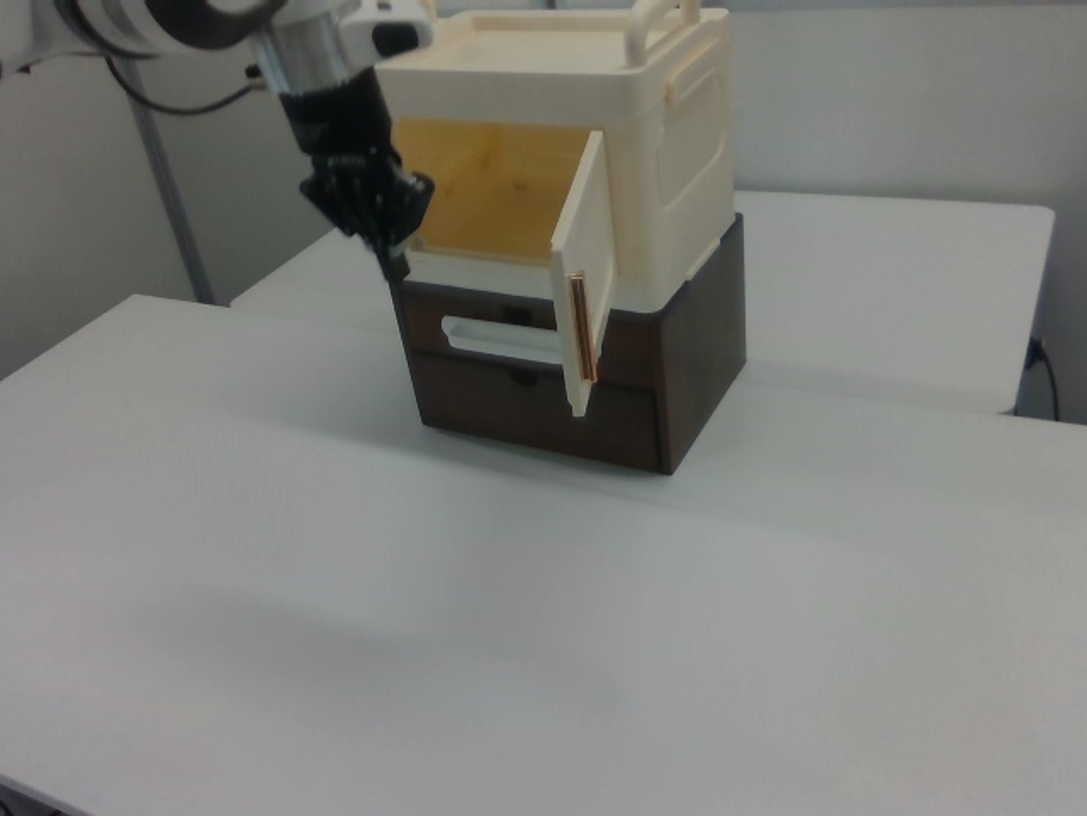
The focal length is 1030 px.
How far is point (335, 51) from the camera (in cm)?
73.1
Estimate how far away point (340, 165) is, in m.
0.816
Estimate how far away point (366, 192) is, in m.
0.808
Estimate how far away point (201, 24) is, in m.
0.639
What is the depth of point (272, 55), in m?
0.730
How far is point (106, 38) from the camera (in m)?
0.676
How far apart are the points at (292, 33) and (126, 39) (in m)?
0.110
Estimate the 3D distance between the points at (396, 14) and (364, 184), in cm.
13.1
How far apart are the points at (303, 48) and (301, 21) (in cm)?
1.8
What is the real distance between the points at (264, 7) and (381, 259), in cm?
24.2
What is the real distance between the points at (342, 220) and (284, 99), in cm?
11.3
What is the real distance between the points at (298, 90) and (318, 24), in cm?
5.8
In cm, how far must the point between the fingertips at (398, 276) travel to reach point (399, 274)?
1.4
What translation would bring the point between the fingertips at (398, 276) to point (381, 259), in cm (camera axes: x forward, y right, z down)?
-1.9, -1.1, -1.2
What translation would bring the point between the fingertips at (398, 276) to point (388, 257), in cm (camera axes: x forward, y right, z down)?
-2.5, -0.5, -1.2
